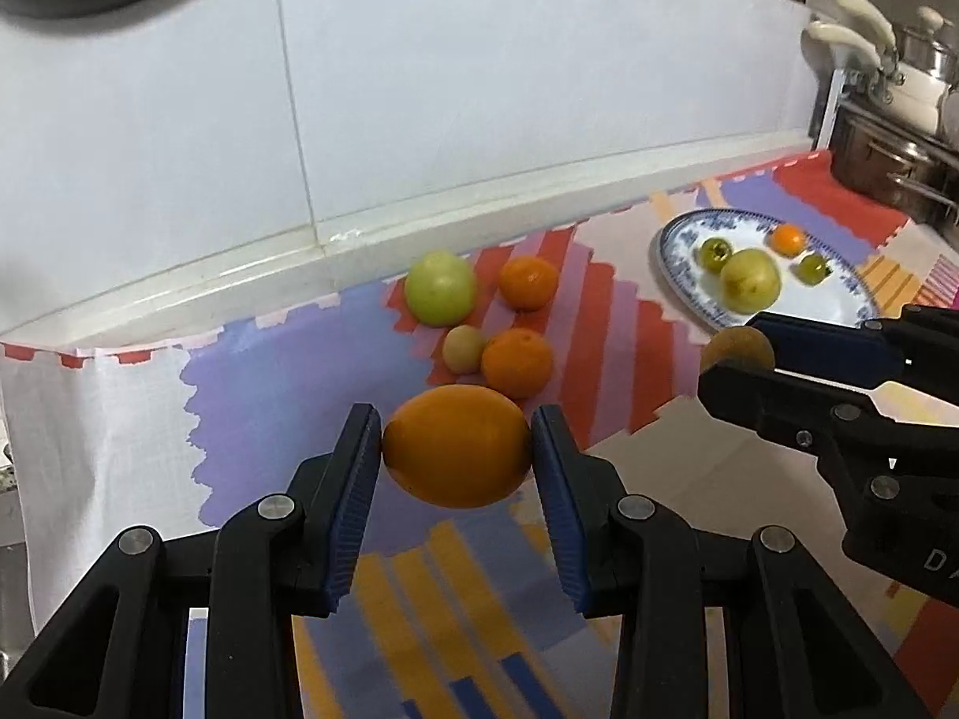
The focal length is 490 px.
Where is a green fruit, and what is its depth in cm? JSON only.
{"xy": [441, 286], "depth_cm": 30.7}
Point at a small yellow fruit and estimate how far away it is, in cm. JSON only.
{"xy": [462, 347], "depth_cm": 28.1}
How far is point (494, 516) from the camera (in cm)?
21.6
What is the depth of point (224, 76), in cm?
23.8
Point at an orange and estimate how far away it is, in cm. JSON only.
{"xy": [515, 357], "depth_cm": 25.9}
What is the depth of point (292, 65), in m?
0.255
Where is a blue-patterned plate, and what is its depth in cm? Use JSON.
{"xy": [839, 300], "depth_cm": 32.6}
